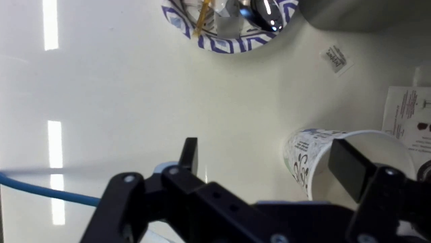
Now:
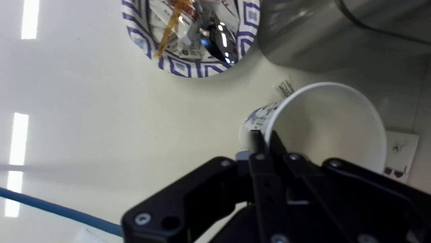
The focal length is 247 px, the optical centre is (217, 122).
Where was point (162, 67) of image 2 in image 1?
[202, 46]
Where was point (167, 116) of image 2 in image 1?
[208, 100]
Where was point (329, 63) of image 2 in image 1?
[387, 15]
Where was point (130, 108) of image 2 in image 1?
[170, 96]
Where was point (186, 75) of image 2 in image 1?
[228, 51]
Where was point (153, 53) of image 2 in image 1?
[191, 31]
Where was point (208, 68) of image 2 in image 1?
[251, 40]
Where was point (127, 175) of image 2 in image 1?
hidden
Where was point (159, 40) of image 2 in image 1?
[196, 18]
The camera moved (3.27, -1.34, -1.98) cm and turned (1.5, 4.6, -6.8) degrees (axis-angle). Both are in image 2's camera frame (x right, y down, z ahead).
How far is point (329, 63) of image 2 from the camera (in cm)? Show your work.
Match in image 1: (387, 15)
Lens distortion: small
Without the rotation = (387, 15) rotated by (-1.5, -4.6, 6.8) degrees = (368, 46)
Parallax in x = 368 − 329 = 39 px
Pixels from centre = 368 − 217 = 151 px
Depth = (focal length × move right − pixels from centre × move ahead) ÷ parallax = (247 × 3.27 − 151 × (-1.98)) ÷ 39 = (807.69 − (-298.98)) ÷ 39 = 1106.67 ÷ 39 = 28.4 cm
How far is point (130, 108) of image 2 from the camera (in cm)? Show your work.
Match in image 1: (170, 96)
Lens distortion: small
Without the rotation = (170, 96) rotated by (-1.5, -4.6, 6.8) degrees = (152, 95)
Parallax in x = 152 − 130 = 22 px
Pixels from centre = 152 − 217 = -65 px
Depth = (focal length × move right − pixels from centre × move ahead) ÷ parallax = (247 × 3.27 − (-65) × (-1.98)) ÷ 22 = (807.69 − 128.7) ÷ 22 = 678.99 ÷ 22 = 30.9 cm
